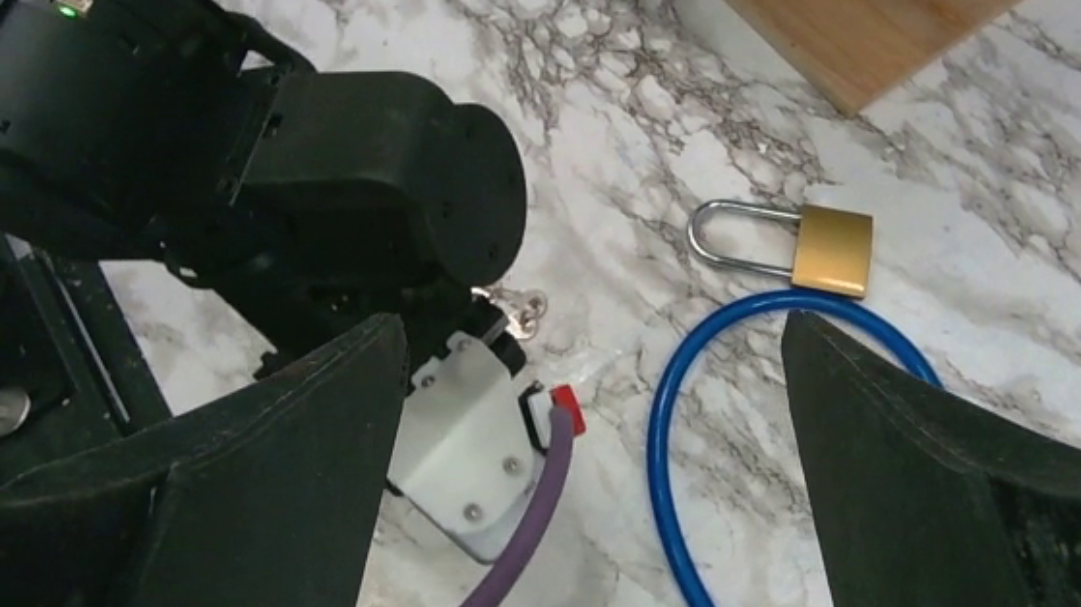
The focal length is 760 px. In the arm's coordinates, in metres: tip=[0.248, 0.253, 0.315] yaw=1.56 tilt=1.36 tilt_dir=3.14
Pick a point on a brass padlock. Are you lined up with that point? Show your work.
Brass padlock: pixel (836, 236)
Going straight down, the gripper lands at: (616, 524)
Gap right in the picture ≈ 0.137 m
Gap up in the picture ≈ 0.165 m
Picture right, in the arm's axes = (cos(yaw), sin(yaw)) = (cos(1.56), sin(1.56)) = (0.011, 1.000)
Picture up, in the arm's axes = (-sin(yaw), cos(yaw)) = (-1.000, 0.011)
Move = gap right * picture right + gap up * picture up = 0.137 * (0.011, 1.000) + 0.165 * (-1.000, 0.011) = (-0.163, 0.139) m
Goal = tip + move = (0.248, 0.253) + (-0.163, 0.139) = (0.085, 0.392) m
Length of the move = sqrt((-0.163)^2 + 0.139^2) = 0.214 m
Lined up (within 0.02 m)? 0.214 >= 0.02, so no
